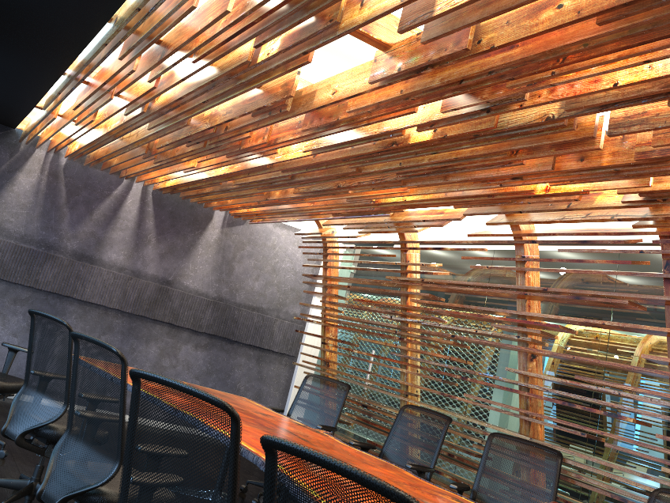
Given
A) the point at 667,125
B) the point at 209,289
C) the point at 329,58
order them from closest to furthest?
the point at 667,125 → the point at 329,58 → the point at 209,289

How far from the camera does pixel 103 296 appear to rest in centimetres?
905

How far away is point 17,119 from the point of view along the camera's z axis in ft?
25.3

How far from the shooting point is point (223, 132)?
5.61 metres

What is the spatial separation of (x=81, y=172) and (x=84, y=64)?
4441mm

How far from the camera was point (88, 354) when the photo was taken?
12.2ft

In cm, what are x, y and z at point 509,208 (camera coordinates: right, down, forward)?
(143, -36, 578)

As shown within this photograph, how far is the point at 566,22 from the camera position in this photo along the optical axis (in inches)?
106

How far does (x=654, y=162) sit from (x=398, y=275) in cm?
564

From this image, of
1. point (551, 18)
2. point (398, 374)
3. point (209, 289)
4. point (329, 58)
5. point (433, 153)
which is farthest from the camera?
point (209, 289)

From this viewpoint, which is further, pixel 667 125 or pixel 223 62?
pixel 223 62

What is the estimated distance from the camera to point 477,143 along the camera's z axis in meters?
4.39

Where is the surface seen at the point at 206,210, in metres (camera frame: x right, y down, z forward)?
(-1.81, -0.57, 9.77)

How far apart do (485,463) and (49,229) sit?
19.4 ft

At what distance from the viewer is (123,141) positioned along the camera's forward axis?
7.16 m

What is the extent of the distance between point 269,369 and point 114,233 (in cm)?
298

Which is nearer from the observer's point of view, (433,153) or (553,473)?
(433,153)

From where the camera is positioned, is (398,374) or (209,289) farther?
(209,289)

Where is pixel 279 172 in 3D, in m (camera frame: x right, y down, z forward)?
(-0.54, -0.76, 6.66)

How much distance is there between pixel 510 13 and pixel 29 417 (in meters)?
3.90

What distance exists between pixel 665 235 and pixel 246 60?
3130 millimetres

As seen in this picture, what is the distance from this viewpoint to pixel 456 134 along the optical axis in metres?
4.26

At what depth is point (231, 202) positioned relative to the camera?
8826mm
